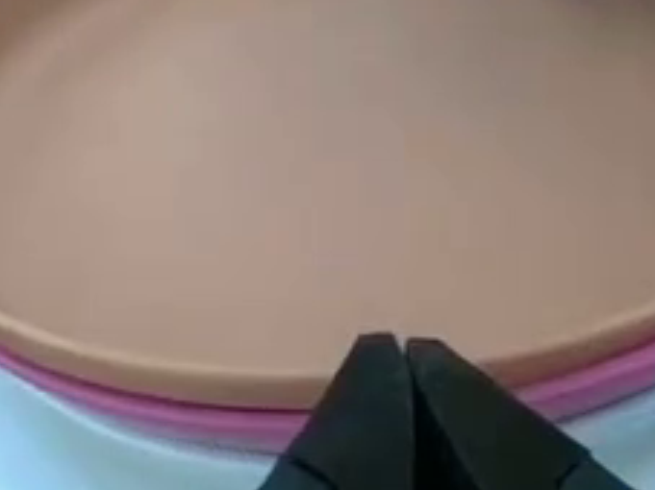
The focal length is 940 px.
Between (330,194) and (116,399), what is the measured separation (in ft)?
0.22

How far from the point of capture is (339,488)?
6.9 cm

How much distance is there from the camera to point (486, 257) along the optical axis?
0.17 meters

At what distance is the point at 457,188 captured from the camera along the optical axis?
0.19 meters

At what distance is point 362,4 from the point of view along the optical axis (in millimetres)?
237

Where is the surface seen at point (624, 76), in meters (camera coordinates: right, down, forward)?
(0.064, -0.036, 0.200)

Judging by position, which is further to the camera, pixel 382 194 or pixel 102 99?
pixel 102 99

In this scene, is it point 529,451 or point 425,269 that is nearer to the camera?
point 529,451

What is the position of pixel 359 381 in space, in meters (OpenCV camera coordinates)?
(0.003, 0.013, 0.090)

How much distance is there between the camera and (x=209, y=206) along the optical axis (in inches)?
7.80

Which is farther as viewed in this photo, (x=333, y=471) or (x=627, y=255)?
(x=627, y=255)

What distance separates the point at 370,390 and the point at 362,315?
8.0 cm

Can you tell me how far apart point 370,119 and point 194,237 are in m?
0.05

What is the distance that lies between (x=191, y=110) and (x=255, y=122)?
0.02m

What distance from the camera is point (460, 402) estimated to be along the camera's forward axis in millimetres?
86

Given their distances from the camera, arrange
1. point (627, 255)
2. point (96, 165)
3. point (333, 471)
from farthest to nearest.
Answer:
point (96, 165) > point (627, 255) > point (333, 471)

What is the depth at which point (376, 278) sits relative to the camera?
17.4 cm

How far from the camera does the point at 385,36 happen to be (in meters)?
0.23

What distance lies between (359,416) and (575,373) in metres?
0.06

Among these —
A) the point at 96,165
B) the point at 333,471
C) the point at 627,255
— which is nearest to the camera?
the point at 333,471

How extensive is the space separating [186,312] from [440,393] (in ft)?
0.31

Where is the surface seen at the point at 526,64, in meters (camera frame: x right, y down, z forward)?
(0.045, -0.041, 0.211)

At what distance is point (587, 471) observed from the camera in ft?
0.24
